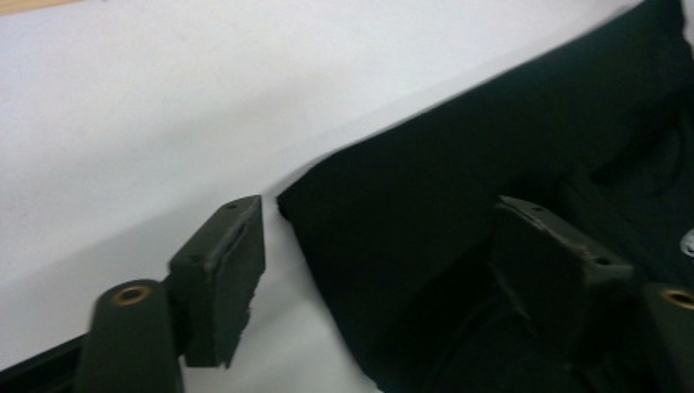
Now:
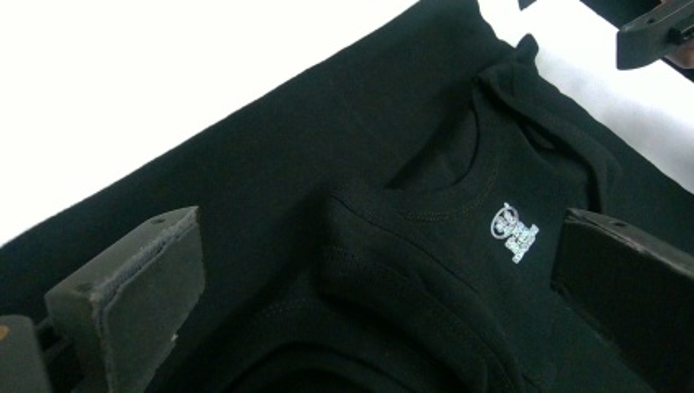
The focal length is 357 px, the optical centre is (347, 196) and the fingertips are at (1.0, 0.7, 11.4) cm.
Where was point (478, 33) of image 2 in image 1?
[674, 55]
